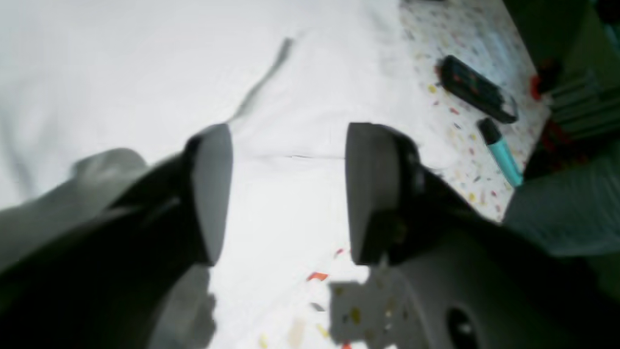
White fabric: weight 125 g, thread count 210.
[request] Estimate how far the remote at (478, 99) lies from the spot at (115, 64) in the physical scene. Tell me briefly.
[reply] About 431 mm.
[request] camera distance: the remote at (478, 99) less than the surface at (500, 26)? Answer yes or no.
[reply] Yes.
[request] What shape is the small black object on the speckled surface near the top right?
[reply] It is a long, narrow block with rounded edges.
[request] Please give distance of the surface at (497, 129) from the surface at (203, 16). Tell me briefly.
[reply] Just about 416 mm.
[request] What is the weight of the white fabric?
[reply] 125 g
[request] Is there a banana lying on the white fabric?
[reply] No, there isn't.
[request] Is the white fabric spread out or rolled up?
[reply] Spread out
